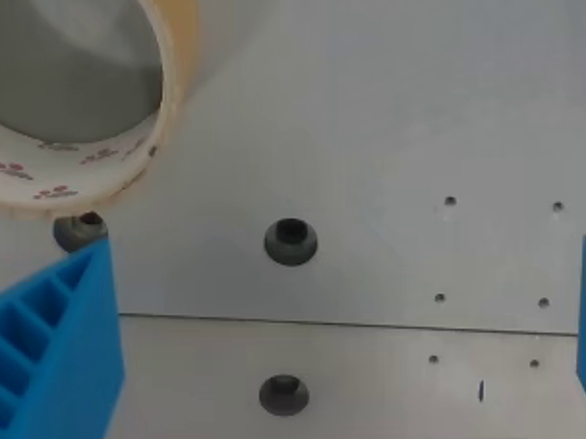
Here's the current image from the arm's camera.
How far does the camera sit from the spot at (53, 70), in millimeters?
Approx. 373 millimeters.
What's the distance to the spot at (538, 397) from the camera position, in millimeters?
Approx. 417 millimeters.
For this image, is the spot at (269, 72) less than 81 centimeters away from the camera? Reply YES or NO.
YES.
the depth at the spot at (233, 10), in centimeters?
Approx. 36.3 centimeters.
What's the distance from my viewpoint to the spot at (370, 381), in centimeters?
Approx. 41.7 centimeters.
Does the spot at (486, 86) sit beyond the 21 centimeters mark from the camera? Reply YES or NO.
YES.
